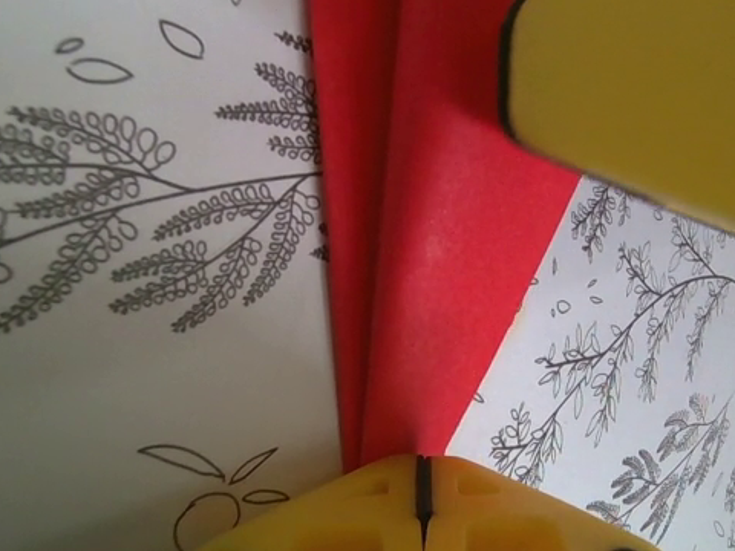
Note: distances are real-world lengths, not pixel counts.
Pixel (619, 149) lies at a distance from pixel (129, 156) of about 5.1 cm.
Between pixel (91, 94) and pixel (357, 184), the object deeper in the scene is pixel (357, 184).
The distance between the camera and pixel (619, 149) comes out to 5.2 cm.
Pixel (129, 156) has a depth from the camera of 6.7 cm.
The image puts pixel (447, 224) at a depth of 9.0 cm.
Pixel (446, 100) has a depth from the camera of 8.6 cm.
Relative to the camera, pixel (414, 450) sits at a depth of 9.6 cm.
